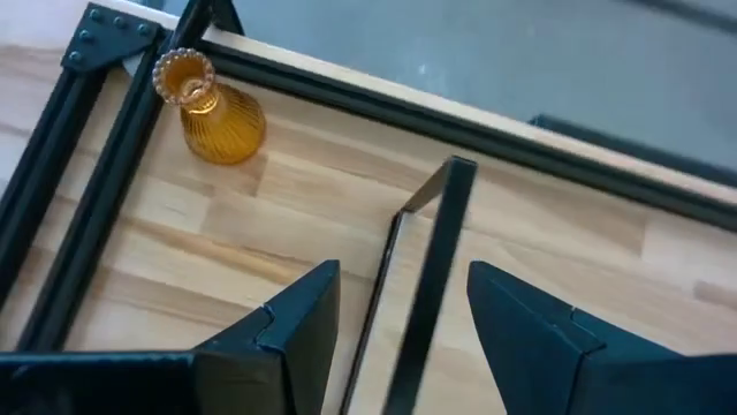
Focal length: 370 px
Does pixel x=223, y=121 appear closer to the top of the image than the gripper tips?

yes

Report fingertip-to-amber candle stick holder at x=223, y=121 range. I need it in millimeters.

232 mm

